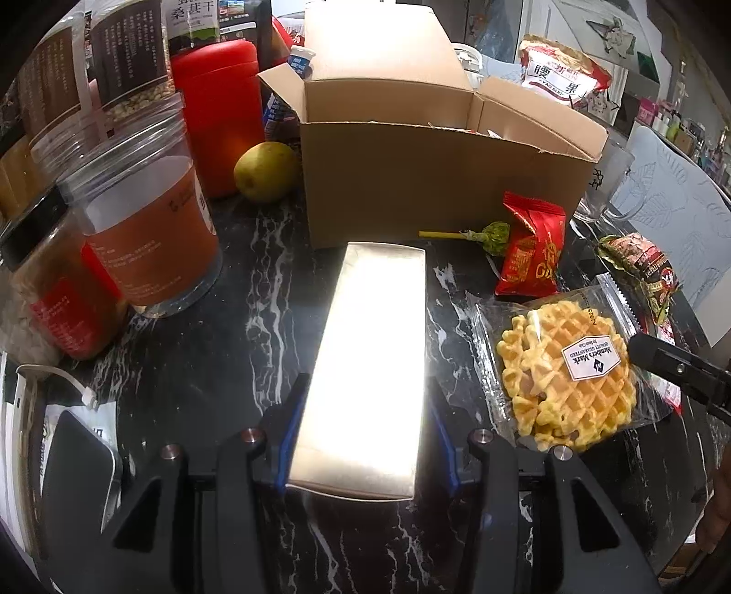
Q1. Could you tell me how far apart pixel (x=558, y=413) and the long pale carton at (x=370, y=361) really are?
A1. 0.091 meters

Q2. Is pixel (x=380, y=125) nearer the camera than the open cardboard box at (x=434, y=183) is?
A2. Yep

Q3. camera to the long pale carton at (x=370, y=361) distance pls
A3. 0.089 meters

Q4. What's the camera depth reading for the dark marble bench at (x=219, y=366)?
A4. 0.132 meters

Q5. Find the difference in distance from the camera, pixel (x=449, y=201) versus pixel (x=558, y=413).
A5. 0.066 meters

